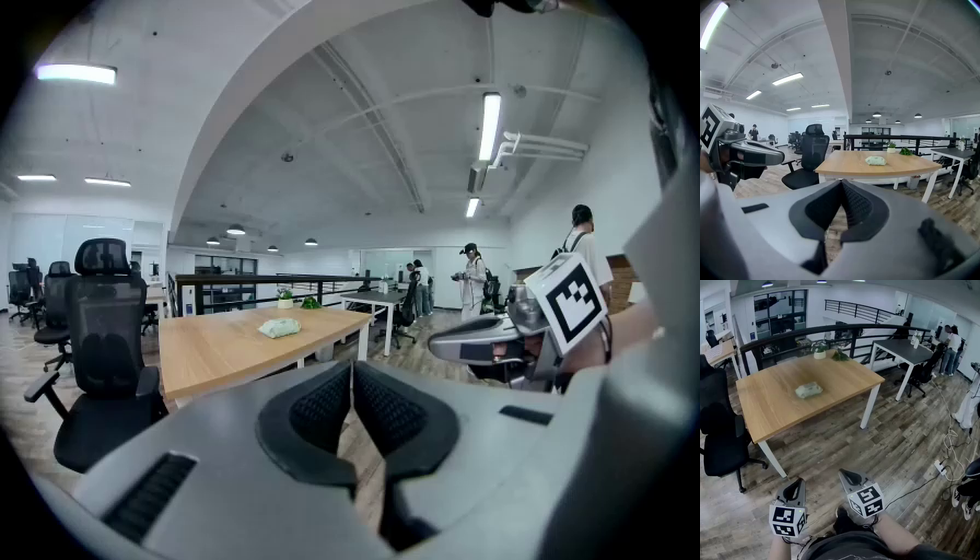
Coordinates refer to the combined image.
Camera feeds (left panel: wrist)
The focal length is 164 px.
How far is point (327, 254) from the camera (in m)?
6.040
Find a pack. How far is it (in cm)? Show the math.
Position in the image: (280, 326)
Endpoints: (258, 328), (300, 328)
Size in pixels = 300 − 258 = 42 px
Real size ≈ 19.9 cm
Depth = focal length × real size / size in pixels = 164 × 19.9 / 42 = 77.7 cm
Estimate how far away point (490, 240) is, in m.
4.261
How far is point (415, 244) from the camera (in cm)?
542.5
